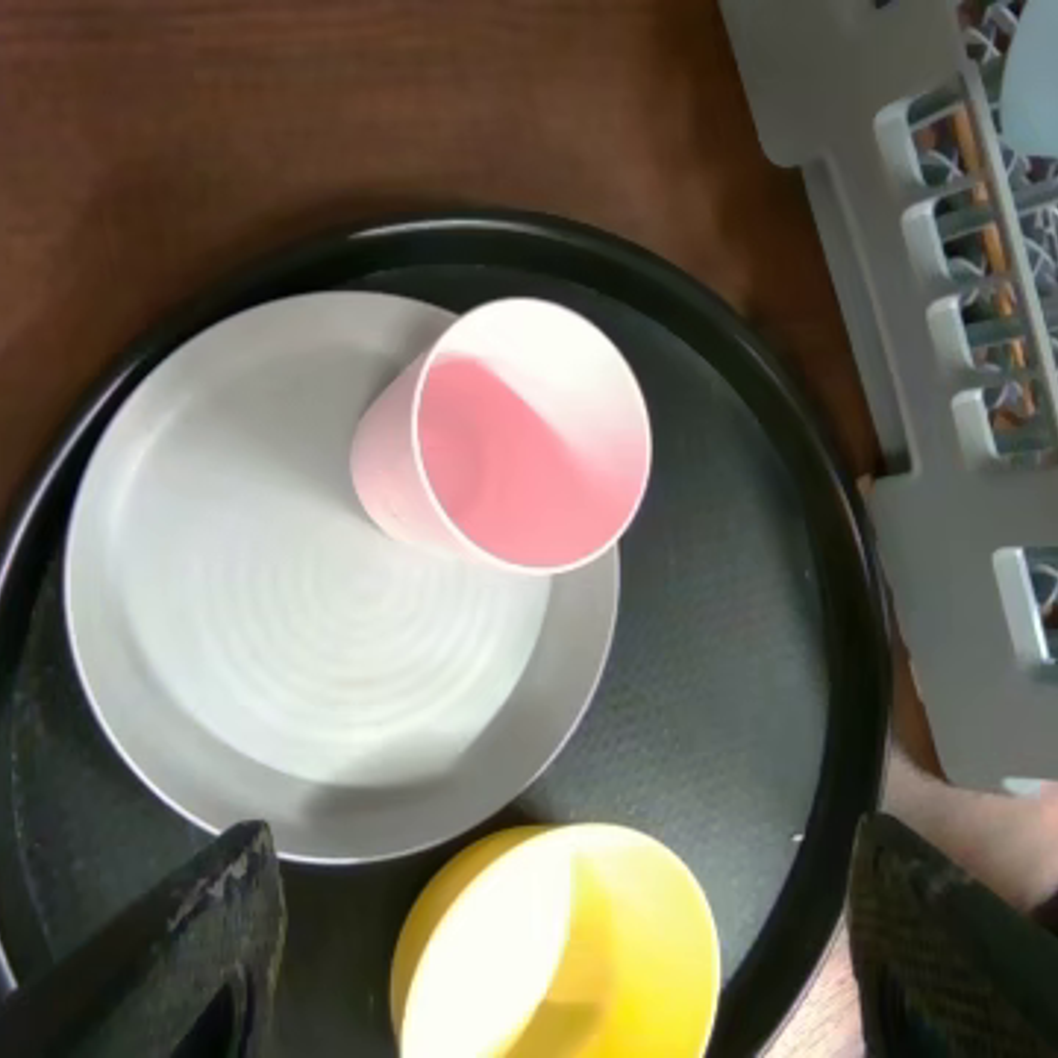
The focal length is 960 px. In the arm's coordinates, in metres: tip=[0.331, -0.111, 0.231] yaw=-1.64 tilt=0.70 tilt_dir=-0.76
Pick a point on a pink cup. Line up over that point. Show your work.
Pink cup: at (501, 439)
Going straight down, the gripper lands at: (211, 675)
Gap right in the picture ≈ 0.088 m
Gap up in the picture ≈ 0.080 m
Picture right, in the arm's axes = (cos(yaw), sin(yaw)) = (cos(-1.64), sin(-1.64)) = (-0.069, -0.998)
Picture up, in the arm's axes = (-sin(yaw), cos(yaw)) = (0.998, -0.069)
Move = gap right × picture right + gap up × picture up = 0.088 × (-0.069, -0.998) + 0.080 × (0.998, -0.069) = (0.074, -0.093) m
Goal = tip + move = (0.331, -0.111) + (0.074, -0.093) = (0.405, -0.204) m
Length of the move = √(0.074² + (-0.093)²) = 0.119 m
Lined up before moving (within 0.02 m)? 0.119 ≥ 0.02, so no
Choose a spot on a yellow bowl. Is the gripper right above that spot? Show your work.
Yellow bowl: at (559, 944)
Going straight down, the gripper lands at: (211, 675)
Gap right in the picture ≈ 0.131 m
Gap up in the picture ≈ -0.106 m
Picture right, in the arm's axes = (cos(yaw), sin(yaw)) = (cos(-1.64), sin(-1.64)) = (-0.069, -0.998)
Picture up, in the arm's axes = (-sin(yaw), cos(yaw)) = (0.998, -0.069)
Move = gap right × picture right + gap up × picture up = 0.131 × (-0.069, -0.998) + (-0.106) × (0.998, -0.069) = (-0.115, -0.123) m
Goal = tip + move = (0.331, -0.111) + (-0.115, -0.123) = (0.216, -0.234) m
Length of the move = √((-0.115)² + (-0.123)²) = 0.168 m
Lined up (within 0.02 m)? 0.168 ≥ 0.02, so no
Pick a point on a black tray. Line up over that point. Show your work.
Black tray: at (724, 753)
Going straight down, the gripper lands at: (211, 675)
Gap right in the picture ≈ 0.211 m
Gap up in the picture ≈ -0.039 m
Picture right, in the arm's axes = (cos(yaw), sin(yaw)) = (cos(-1.64), sin(-1.64)) = (-0.069, -0.998)
Picture up, in the arm's axes = (-sin(yaw), cos(yaw)) = (0.998, -0.069)
Move = gap right × picture right + gap up × picture up = 0.211 × (-0.069, -0.998) + (-0.039) × (0.998, -0.069) = (-0.053, -0.208) m
Goal = tip + move = (0.331, -0.111) + (-0.053, -0.208) = (0.278, -0.319) m
Length of the move = √((-0.053)² + (-0.208)²) = 0.215 m
Lined up before moving (within 0.02 m)? 0.215 ≥ 0.02, so no
